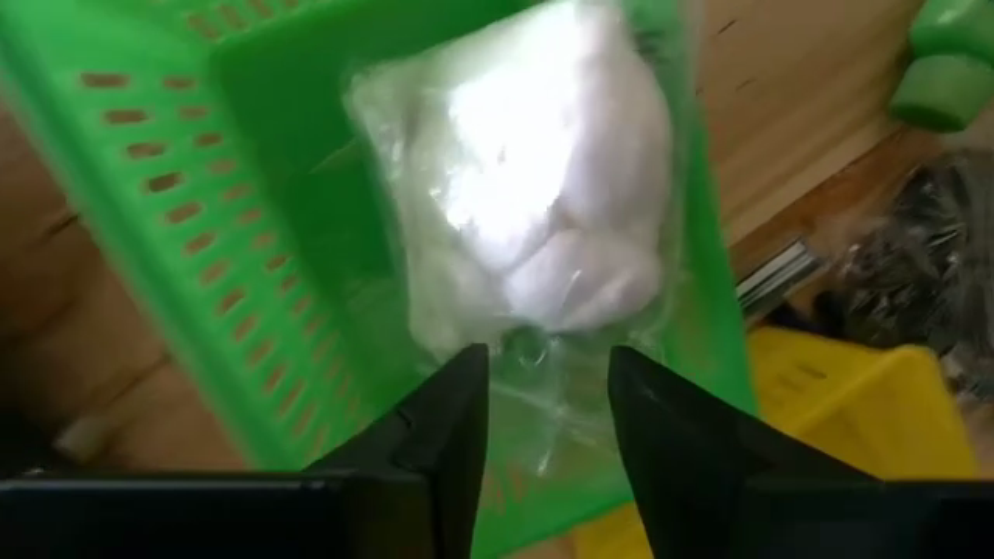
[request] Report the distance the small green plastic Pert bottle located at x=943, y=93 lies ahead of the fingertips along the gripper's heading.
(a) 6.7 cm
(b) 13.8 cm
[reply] (a) 6.7 cm
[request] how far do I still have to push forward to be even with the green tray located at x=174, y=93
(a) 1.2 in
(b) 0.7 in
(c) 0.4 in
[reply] (a) 1.2 in
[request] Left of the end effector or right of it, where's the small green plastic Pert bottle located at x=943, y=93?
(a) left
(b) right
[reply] (b) right
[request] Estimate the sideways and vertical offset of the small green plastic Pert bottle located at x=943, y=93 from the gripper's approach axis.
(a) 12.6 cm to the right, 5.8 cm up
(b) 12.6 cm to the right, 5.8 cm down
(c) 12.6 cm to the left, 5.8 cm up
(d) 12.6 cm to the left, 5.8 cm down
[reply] (a) 12.6 cm to the right, 5.8 cm up
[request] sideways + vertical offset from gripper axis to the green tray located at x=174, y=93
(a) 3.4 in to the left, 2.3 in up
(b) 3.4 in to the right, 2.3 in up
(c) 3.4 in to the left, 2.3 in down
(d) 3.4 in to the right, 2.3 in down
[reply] (a) 3.4 in to the left, 2.3 in up
